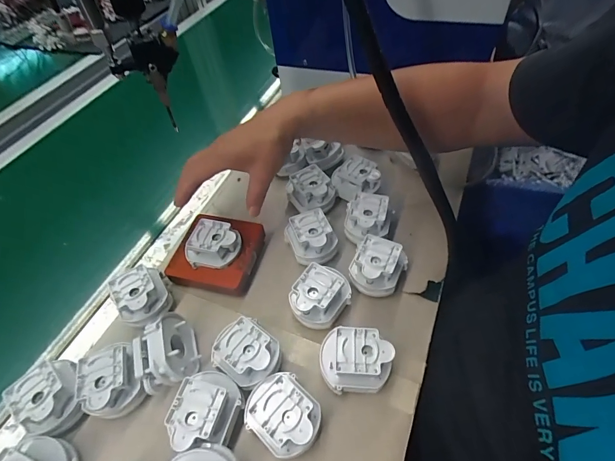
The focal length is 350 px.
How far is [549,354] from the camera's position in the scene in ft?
0.775

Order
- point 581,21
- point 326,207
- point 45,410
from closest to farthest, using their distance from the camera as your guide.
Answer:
point 45,410 < point 326,207 < point 581,21

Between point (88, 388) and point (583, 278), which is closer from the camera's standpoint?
point (583, 278)

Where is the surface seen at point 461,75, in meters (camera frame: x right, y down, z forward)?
(0.160, -0.161, 0.361)

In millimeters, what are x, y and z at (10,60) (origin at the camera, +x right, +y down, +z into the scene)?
(-824, -471, 958)

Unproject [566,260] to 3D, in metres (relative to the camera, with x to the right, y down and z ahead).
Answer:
(0.178, 0.021, 0.237)

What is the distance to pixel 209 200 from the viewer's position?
53.2 cm

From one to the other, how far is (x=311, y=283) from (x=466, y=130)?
0.235 m

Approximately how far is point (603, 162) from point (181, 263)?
41.8 centimetres

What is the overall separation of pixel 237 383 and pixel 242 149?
9.39 inches

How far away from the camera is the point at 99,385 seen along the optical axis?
1.090ft

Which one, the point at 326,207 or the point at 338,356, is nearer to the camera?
the point at 338,356

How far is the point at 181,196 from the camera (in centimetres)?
39.6

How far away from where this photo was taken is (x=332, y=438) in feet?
1.100

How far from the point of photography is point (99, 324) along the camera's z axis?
0.422 m

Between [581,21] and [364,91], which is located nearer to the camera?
[364,91]

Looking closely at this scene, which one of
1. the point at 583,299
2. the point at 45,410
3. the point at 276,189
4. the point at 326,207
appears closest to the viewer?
the point at 583,299

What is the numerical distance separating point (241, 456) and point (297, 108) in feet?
1.141

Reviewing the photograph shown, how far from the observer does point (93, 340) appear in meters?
0.412

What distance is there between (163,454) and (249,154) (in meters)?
0.310

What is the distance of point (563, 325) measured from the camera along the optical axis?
230 millimetres

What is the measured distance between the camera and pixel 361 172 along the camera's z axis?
0.484 meters

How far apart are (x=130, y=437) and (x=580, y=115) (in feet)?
1.659
